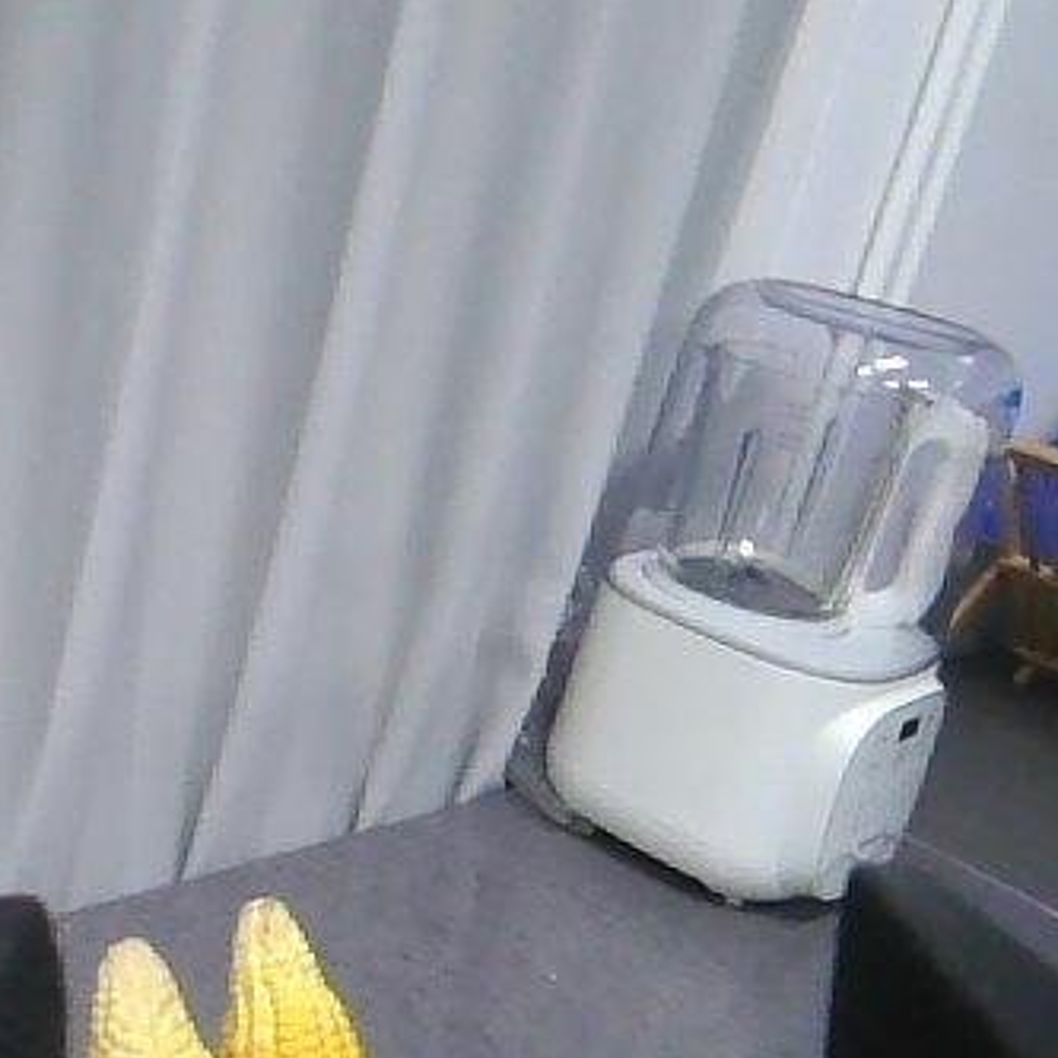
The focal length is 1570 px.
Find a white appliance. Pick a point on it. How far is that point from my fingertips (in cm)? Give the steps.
Where the fingertips would meet: pixel (440, 989), depth ≈ 12.0 cm
White appliance: pixel (751, 706), depth ≈ 92.0 cm
Ahead = object depth - fingertip depth = 92.0 - 12.0 = 80.0 cm
Right of the fingertips ≈ 18.4 cm
Down from the fingertips ≈ 3.4 cm
Straight-line distance = √(ahead² + right² + down²) = √(80.0² + 18.4² + 3.4²) = 82.2 cm
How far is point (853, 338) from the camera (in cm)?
92.6
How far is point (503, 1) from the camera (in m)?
0.754
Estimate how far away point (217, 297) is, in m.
0.706
